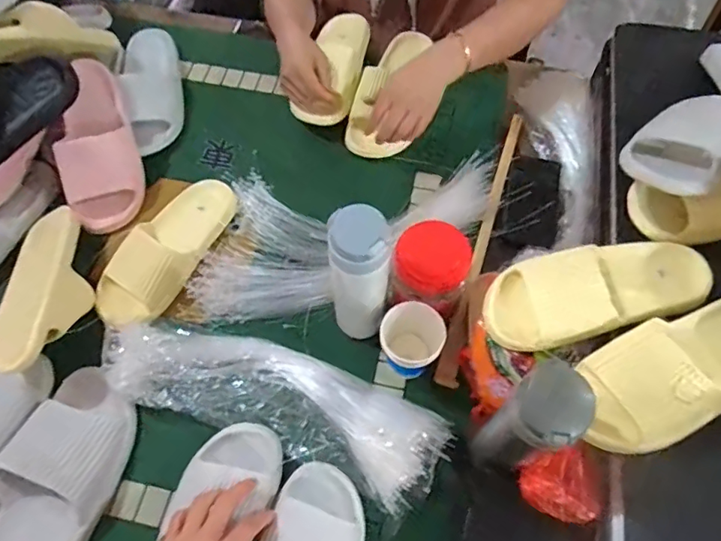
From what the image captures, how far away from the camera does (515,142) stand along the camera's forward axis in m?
0.86

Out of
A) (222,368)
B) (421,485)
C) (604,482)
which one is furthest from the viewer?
(222,368)

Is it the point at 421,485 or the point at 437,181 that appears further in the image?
the point at 437,181

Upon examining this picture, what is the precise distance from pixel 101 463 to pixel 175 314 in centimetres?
20.1

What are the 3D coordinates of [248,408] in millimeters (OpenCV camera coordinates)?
(-137, 169, 647)

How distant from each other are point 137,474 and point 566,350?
1.681 feet

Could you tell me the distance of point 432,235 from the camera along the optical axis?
2.018 ft

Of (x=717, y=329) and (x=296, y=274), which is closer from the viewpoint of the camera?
(x=717, y=329)

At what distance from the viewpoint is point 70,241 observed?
2.402 feet

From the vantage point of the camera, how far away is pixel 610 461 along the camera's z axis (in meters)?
0.53

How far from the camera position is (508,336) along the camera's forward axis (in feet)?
1.95

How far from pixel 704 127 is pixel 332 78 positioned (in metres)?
0.53

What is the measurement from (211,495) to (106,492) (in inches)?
6.13

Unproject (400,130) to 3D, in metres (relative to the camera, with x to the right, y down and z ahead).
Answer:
(0.058, -0.206, 0.774)

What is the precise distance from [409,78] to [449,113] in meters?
0.14

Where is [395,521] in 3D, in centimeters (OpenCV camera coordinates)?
(3.8, 27.6, 58.2)

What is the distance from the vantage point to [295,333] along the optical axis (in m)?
0.70

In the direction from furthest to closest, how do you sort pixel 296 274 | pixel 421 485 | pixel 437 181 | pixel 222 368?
pixel 437 181
pixel 296 274
pixel 222 368
pixel 421 485

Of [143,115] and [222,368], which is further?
[143,115]

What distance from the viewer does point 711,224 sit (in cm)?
61.0

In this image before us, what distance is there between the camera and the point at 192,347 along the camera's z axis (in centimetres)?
66.1

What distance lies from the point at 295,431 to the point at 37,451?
28.4 cm

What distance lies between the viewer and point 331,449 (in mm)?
620
